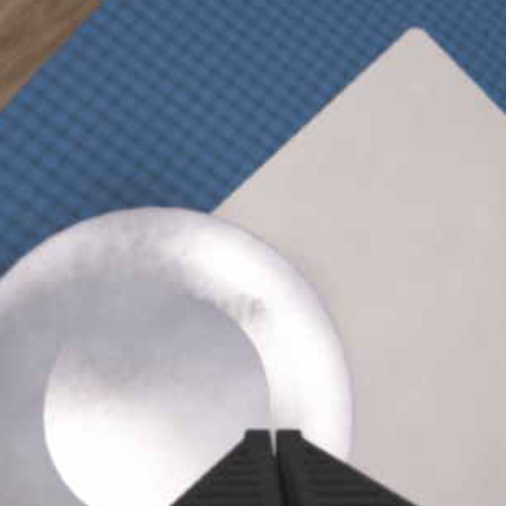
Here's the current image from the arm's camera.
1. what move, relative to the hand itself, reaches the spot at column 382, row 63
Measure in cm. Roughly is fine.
11cm right / 15cm up / 34cm forward.
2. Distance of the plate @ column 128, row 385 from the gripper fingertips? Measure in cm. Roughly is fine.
Approximately 23cm.
